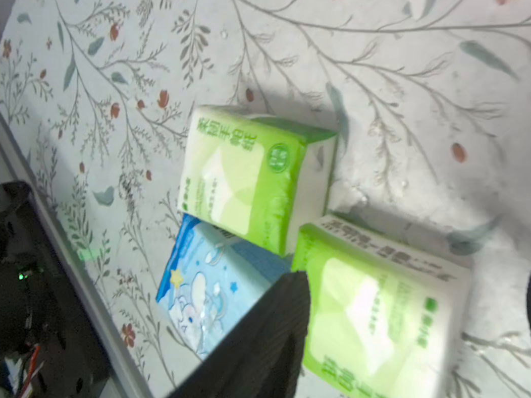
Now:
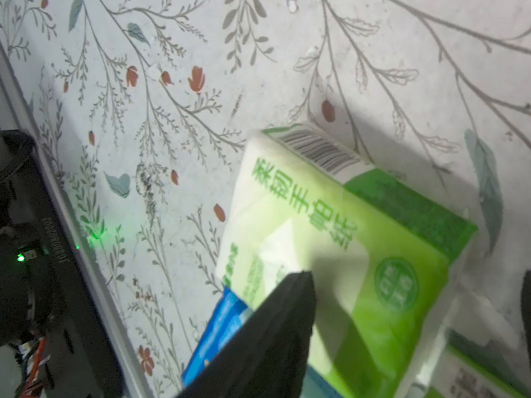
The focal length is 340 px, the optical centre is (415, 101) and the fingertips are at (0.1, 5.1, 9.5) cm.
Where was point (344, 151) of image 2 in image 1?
[257, 112]
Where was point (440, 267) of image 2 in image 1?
[301, 142]
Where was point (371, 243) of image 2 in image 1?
[264, 142]
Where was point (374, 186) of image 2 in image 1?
[271, 120]
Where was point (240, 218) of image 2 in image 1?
[190, 159]
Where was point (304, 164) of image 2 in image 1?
[227, 114]
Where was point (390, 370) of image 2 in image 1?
[281, 211]
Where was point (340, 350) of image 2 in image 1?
[251, 214]
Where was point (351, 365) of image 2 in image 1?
[258, 220]
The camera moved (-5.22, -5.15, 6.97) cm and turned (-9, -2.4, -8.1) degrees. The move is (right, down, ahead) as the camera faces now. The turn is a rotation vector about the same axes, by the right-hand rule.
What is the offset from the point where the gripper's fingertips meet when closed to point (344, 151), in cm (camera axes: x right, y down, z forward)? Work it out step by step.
Same point in image 1: (257, 112)
Lens distortion: small
Corrected for the turn = (257, 112) rotated by (9, 2.4, 8.1) degrees = (276, 37)
Shift in y = 37 - 151 = -114 px
Pixels from centre = 37 - 101 = -64 px
Depth = (focal length * move down - pixels from centre * move ahead) / shift = (340 * (-5.15) - (-64) * 6.97) / (-114) = (-1751 - (-446.08)) / (-114) = -1304.92 / (-114) = 11.4 cm
Right of the camera = (x - centre x) * depth / focal length = (344 - 415) * 11.4 / 340 = -2.4 cm
Down from the camera = (y - centre y) * depth / focal length = (151 - 101) * 11.4 / 340 = 1.7 cm
Offset = (right, down, depth) - fingertips = (-2.4, 1.7, 11.4) - (0.1, 5.1, 9.5) = (-2.5, -3.4, 1.9) cm
Would closing now pinch that exact spot? no
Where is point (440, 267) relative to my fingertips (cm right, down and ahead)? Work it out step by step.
Same point in image 1: (301, 142)
Lens distortion: small
Corrected for the turn = (301, 142) rotated by (9, 2.4, 8.1) degrees = (316, 73)
Shift in y = 73 - 267 = -194 px
Pixels from centre = 73 - 101 = -28 px
Depth = (focal length * move down - pixels from centre * move ahead) / shift = (340 * (-5.15) - (-28) * 6.97) / (-194) = (-1751 - (-195.16)) / (-194) = -1555.84 / (-194) = 8.0 cm
Right of the camera: about 0.6 cm
Down from the camera: about 3.7 cm
Offset = (right, down, depth) - fingertips = (0.6, 3.7, 8.0) - (0.1, 5.1, 9.5) = (0.5, -1.4, -1.5) cm
Would closing now pinch that exact spot? no
